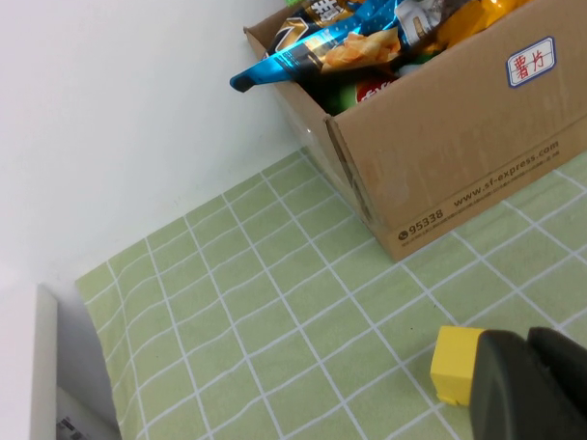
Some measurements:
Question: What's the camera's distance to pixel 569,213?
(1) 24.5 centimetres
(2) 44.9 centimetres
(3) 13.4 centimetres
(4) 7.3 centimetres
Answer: 2

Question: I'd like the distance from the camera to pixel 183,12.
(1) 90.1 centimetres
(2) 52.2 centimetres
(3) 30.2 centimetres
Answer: 2

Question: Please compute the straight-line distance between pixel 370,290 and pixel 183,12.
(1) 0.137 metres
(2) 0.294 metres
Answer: 2

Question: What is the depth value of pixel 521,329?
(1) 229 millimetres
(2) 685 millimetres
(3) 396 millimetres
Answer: 3

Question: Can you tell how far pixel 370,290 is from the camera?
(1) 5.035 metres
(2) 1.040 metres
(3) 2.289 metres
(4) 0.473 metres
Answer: 4

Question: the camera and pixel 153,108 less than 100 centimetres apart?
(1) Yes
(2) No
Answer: 1

